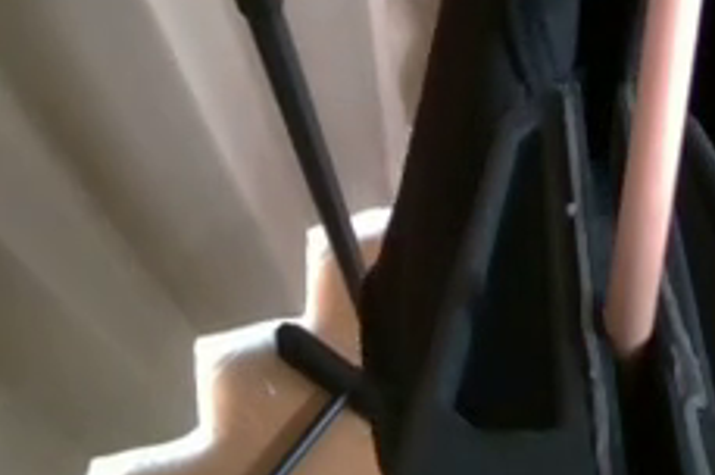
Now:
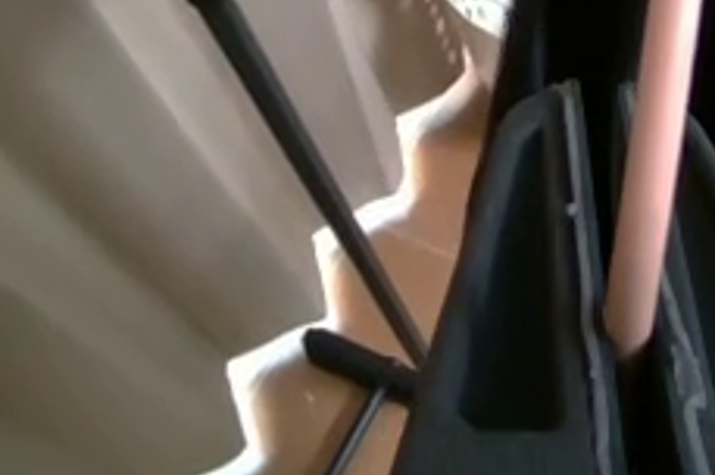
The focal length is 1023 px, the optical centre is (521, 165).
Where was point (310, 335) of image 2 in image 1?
[284, 329]
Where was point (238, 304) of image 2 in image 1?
[221, 287]
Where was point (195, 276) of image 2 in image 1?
[185, 254]
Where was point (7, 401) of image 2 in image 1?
out of view
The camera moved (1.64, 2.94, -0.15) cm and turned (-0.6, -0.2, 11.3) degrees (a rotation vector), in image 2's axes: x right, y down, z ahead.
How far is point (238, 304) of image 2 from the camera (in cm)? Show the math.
In image 1: (221, 287)
Lens distortion: small
Corrected for the turn = (221, 287) rotated by (0.6, 0.2, -11.3) degrees = (254, 332)
Disparity in y = 332 - 304 = 28 px
Pixels from centre = 332 - 165 = 167 px
Depth = (focal length * move down - pixels from centre * move ahead) / disparity = (1023 * 2.94 - 167 * (-0.15)) / 28 = (3007.62 - (-25.05)) / 28 = 3032.67 / 28 = 108.3 cm
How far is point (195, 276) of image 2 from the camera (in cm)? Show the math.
In image 1: (185, 254)
Lens distortion: small
Corrected for the turn = (185, 254) rotated by (0.6, 0.2, -11.3) degrees = (212, 307)
Disparity in y = 307 - 276 = 31 px
Pixels from centre = 307 - 165 = 142 px
Depth = (focal length * move down - pixels from centre * move ahead) / disparity = (1023 * 2.94 - 142 * (-0.15)) / 31 = (3007.62 - (-21.3)) / 31 = 3028.92 / 31 = 97.7 cm
